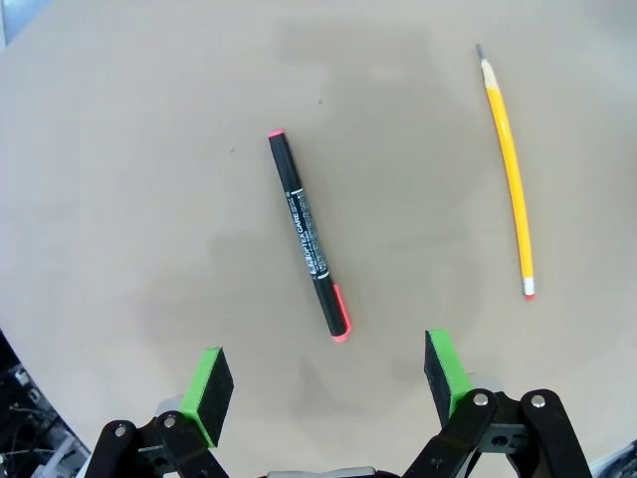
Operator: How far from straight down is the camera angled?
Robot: 21°.
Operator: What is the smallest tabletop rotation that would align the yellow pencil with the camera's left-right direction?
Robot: 70°.
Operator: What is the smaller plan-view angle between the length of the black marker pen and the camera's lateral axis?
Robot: 72°.
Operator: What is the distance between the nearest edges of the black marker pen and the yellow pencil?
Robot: 11.2 cm.
